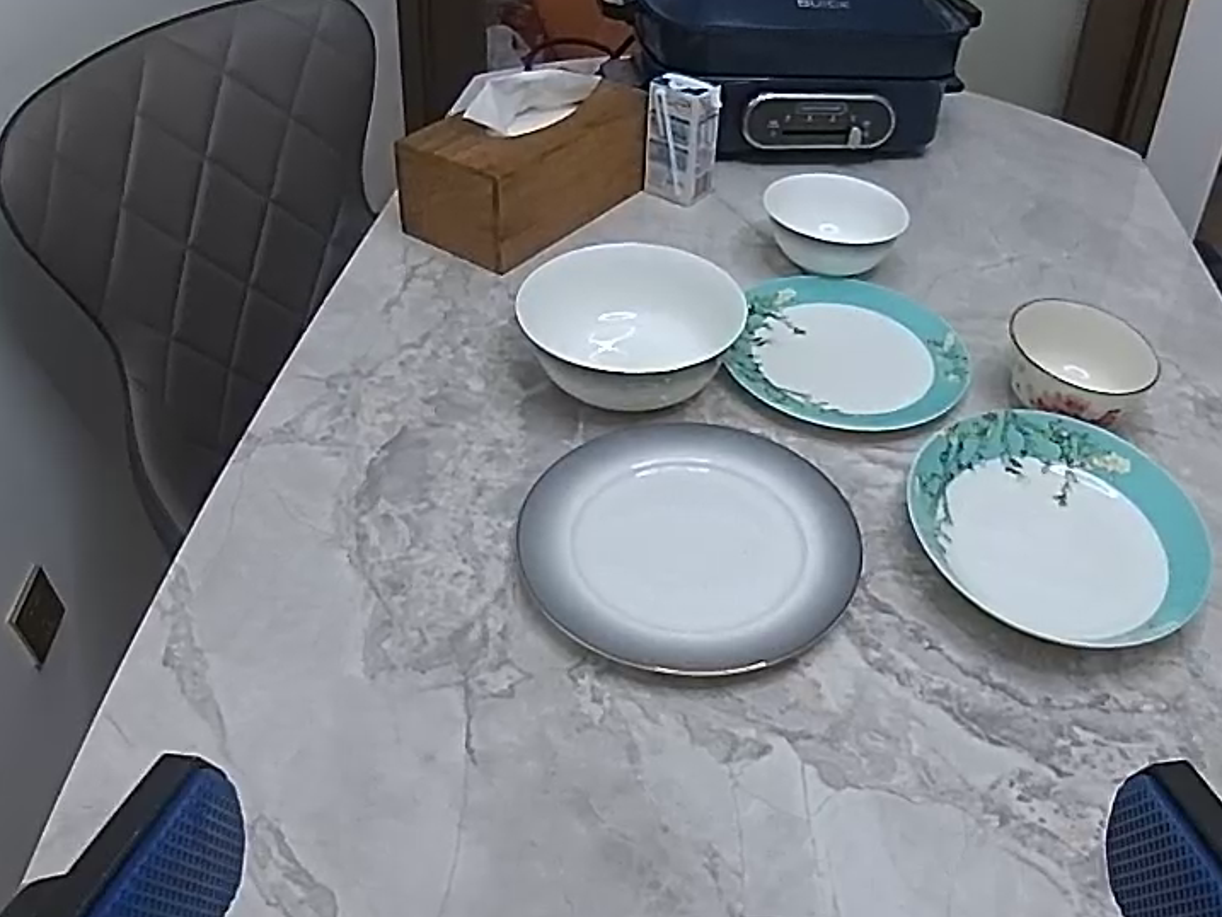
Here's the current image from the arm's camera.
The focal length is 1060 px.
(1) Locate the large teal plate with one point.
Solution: (x=1060, y=525)
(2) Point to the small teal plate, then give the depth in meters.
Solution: (x=847, y=355), 0.729 meters
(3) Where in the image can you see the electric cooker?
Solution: (x=796, y=51)
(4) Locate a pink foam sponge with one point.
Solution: I can't see the pink foam sponge here.
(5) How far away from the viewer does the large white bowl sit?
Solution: Roughly 0.756 meters.
